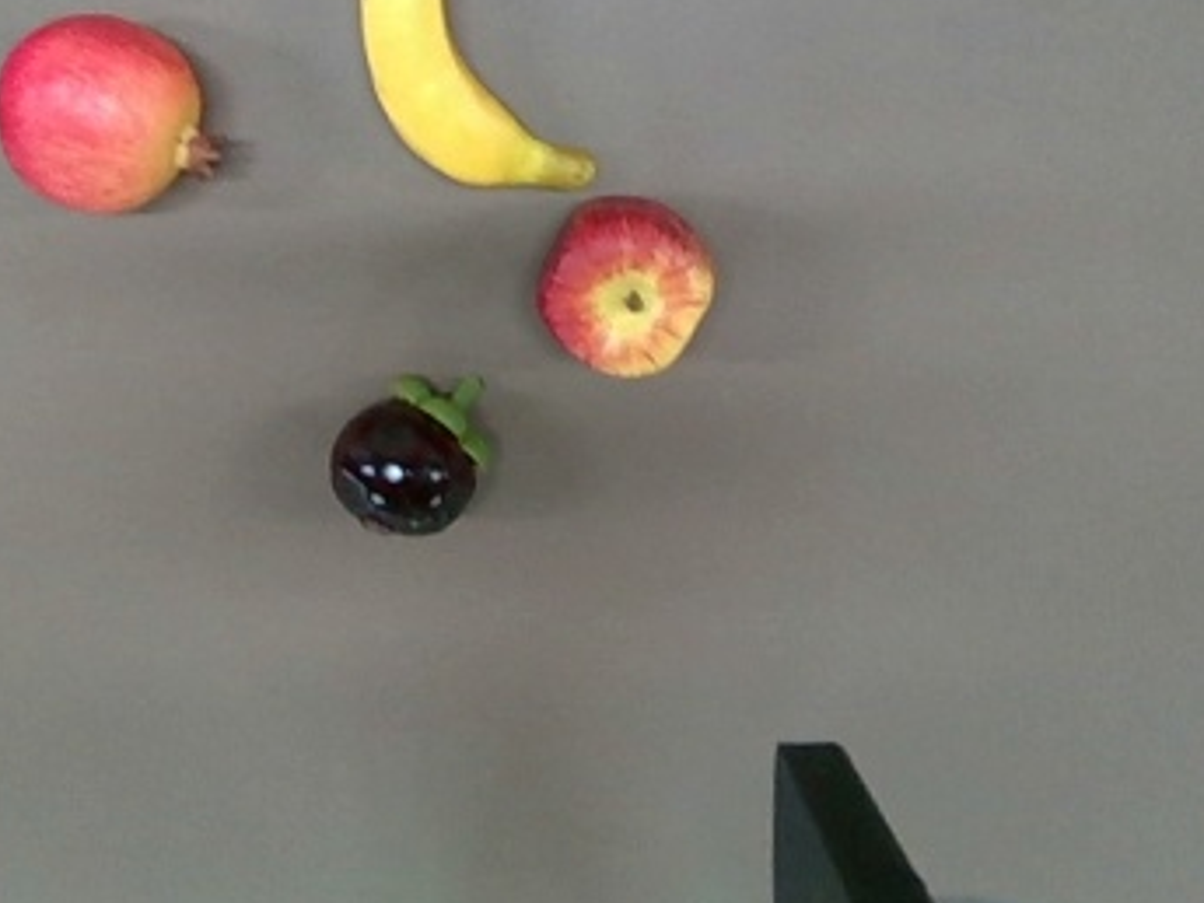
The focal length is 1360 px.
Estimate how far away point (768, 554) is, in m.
0.609
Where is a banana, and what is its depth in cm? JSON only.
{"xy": [432, 96], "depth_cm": 52.8}
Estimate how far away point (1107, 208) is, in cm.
56.0
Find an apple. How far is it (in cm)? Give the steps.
Position in the image: (624, 288)
Endpoints: (586, 365), (664, 209)
Span in the image = √((664 - 586)² + (365 - 209)²) = 174 px
True span ≈ 6.7 cm
Distance = focal length · true span / span in the image = 1360 · 6.7 / 174 = 52.4 cm
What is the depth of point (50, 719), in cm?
65.2
